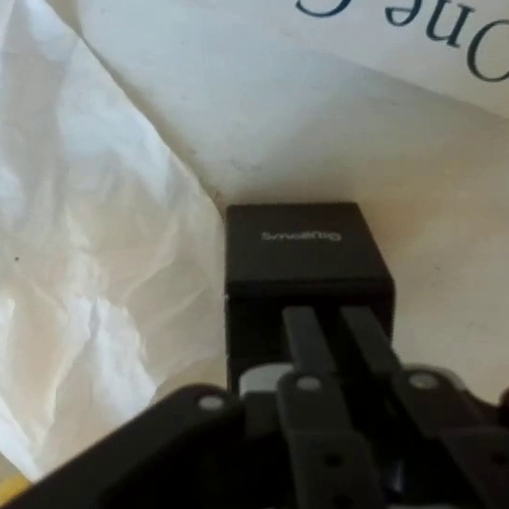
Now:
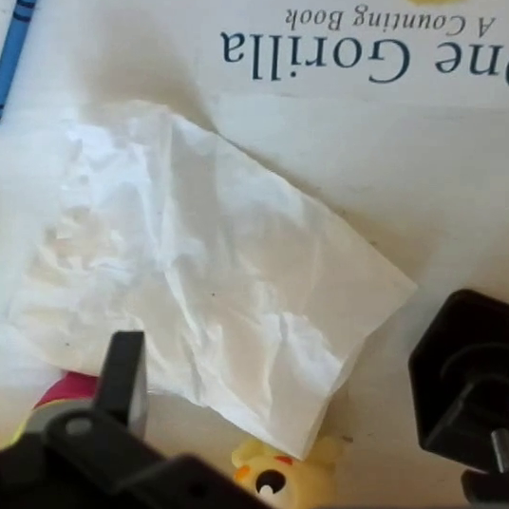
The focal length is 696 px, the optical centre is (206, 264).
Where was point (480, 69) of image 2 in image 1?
[439, 34]
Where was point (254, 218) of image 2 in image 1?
[100, 170]
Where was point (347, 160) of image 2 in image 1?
[239, 121]
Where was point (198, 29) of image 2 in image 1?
out of view
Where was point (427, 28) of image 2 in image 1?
out of view
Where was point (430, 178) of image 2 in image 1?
[337, 176]
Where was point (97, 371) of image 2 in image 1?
out of view
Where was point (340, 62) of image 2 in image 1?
out of view
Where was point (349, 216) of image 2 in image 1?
[224, 202]
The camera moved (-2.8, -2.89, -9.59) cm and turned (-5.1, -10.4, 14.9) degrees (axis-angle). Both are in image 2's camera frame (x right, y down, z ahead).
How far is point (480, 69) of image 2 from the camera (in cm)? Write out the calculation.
In image 1: (439, 34)
Lens distortion: small
With the camera's turn undone = (439, 34) rotated by (5.1, 10.4, -14.9) degrees = (515, -134)
Shift in y = -134 - 69 = -203 px
Pixels from centre = -134 - 264 = -398 px
Depth = (focal length * move down - pixels from centre * move ahead) / shift = (696 * (-2.89) - (-398) * (-9.59)) / (-203) = (-2011.44 - 3816.82) / (-203) = -5828.26 / (-203) = 28.7 cm
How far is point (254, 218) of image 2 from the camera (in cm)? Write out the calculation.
In image 1: (100, 170)
Lens distortion: small
With the camera's turn undone = (100, 170) rotated by (5.1, 10.4, -14.9) degrees = (197, 123)
Shift in y = 123 - 218 = -95 px
Pixels from centre = 123 - 264 = -141 px
Depth = (focal length * move down - pixels from centre * move ahead) / shift = (696 * (-2.89) - (-141) * (-9.59)) / (-95) = (-2011.44 - 1352.19) / (-95) = -3363.63 / (-95) = 35.4 cm
